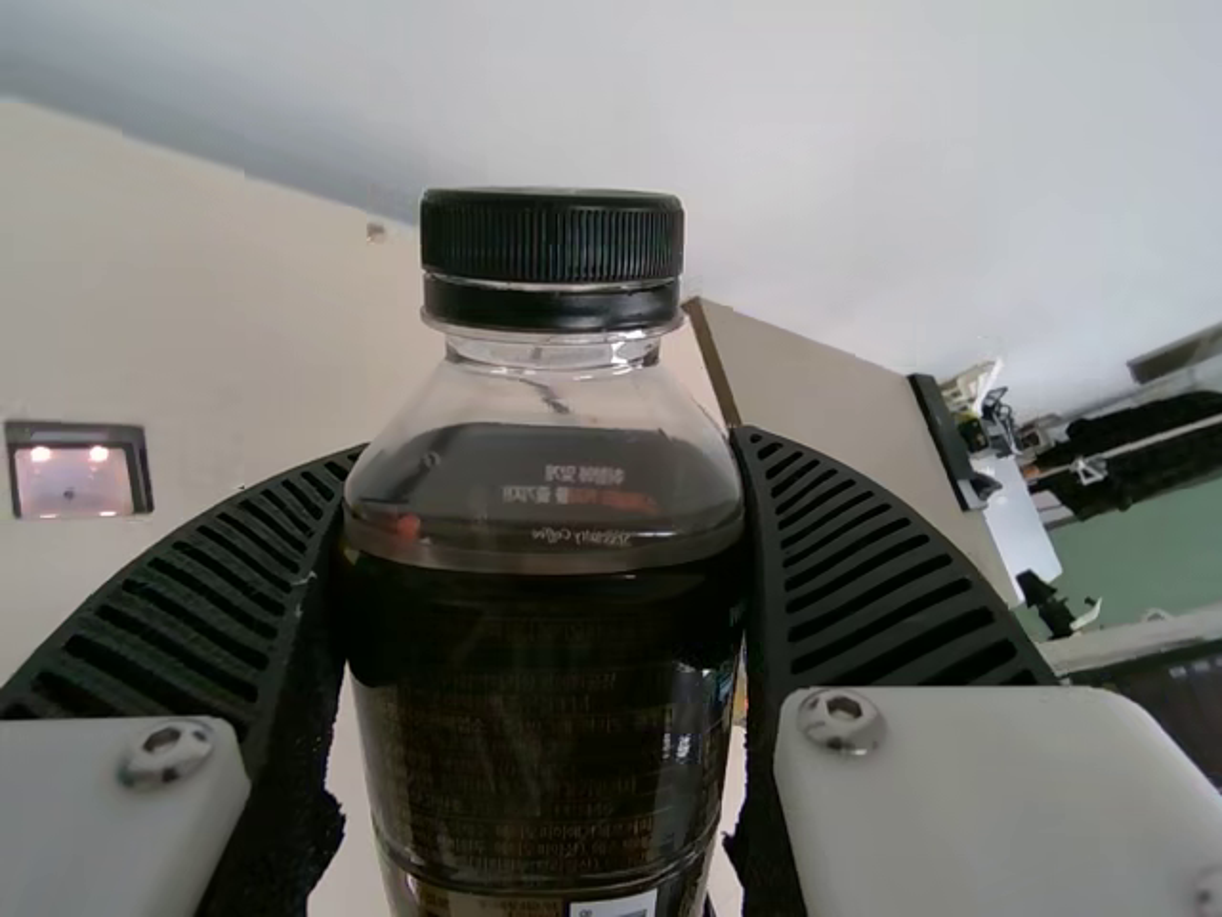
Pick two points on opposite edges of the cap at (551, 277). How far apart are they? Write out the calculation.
Real span ≈ 1.8 cm
Edges: (551, 190), (551, 331)
Span in pixels = 331 - 190 = 141 px
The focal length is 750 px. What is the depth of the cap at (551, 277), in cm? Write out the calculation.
Depth = focal length · real span / span in pixels = 750 · 1.8 / 141 = 9.6 cm
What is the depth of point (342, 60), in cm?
51.5
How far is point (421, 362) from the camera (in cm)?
59.6
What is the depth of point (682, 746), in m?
0.101
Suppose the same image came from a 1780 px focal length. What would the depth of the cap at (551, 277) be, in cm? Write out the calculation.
Depth = focal length · real span / span in pixels = 1780 · 1.8 / 141 = 22.7 cm
